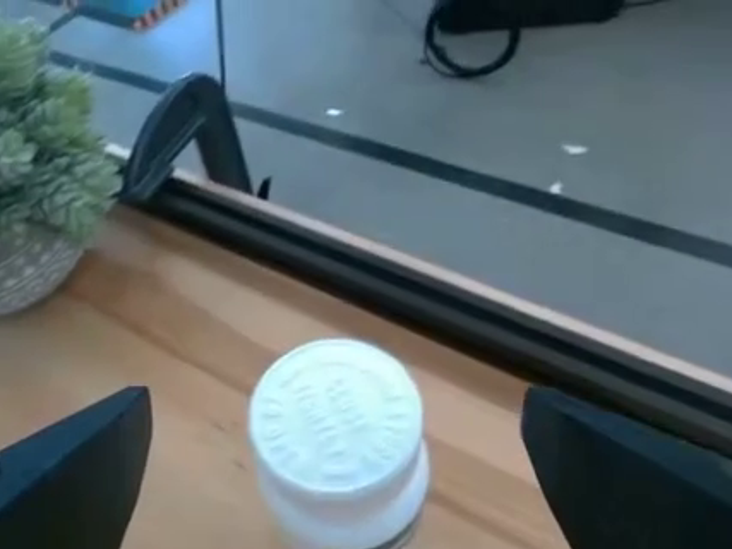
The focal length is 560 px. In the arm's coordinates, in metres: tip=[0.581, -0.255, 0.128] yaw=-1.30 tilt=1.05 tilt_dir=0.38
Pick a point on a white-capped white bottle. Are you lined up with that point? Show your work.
White-capped white bottle: pixel (338, 453)
Where the gripper would land, going straight down: (358, 465)
Error right in the picture ≈ -0.004 m
Error up in the picture ≈ 0.003 m
Picture right, in the arm's axes = (cos(yaw), sin(yaw)) = (cos(-1.30), sin(-1.30)) = (0.267, -0.964)
Picture up, in the arm's axes = (-sin(yaw), cos(yaw)) = (0.964, 0.267)
Move = error right · picture right + error up · picture up = -0.004 · (0.267, -0.964) + 0.003 · (0.964, 0.267) = (0.002, 0.005) m
Target = tip + move = (0.581, -0.255) + (0.002, 0.005) = (0.583, -0.250) m
Distance to move = √(0.002² + 0.005²) = 0.005 m
Lined up (within 0.02 m)? 0.005 < 0.02, so yes
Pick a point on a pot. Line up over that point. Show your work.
Pot: pixel (26, 270)
Where the gripper would land, going straight down: (358, 465)
Error right in the picture ≈ -0.157 m
Error up in the picture ≈ 0.133 m
Picture right, in the arm's axes = (cos(yaw), sin(yaw)) = (cos(-1.30), sin(-1.30)) = (0.267, -0.964)
Picture up, in the arm's axes = (-sin(yaw), cos(yaw)) = (0.964, 0.267)
Move = error right · picture right + error up · picture up = -0.157 · (0.267, -0.964) + 0.133 · (0.964, 0.267) = (0.086, 0.187) m
Target = tip + move = (0.581, -0.255) + (0.086, 0.187) = (0.667, -0.068) m
Distance to move = √(0.086² + 0.187²) = 0.206 m
Already lined up (within 0.02 m)? 0.206 ≥ 0.02, so no
